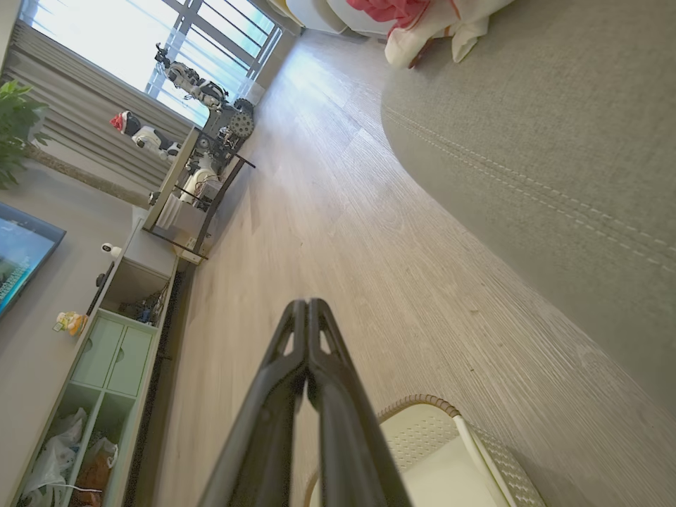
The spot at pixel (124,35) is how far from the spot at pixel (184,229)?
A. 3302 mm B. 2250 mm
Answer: B. 2250 mm
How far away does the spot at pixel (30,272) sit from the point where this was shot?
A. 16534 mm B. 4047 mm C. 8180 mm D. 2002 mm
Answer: D. 2002 mm
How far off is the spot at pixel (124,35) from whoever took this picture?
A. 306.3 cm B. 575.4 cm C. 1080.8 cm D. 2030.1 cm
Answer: A. 306.3 cm
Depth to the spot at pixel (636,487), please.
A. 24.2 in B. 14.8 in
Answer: B. 14.8 in
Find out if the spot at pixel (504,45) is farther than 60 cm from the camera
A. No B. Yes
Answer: A. No
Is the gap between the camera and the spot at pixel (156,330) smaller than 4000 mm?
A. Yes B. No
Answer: A. Yes
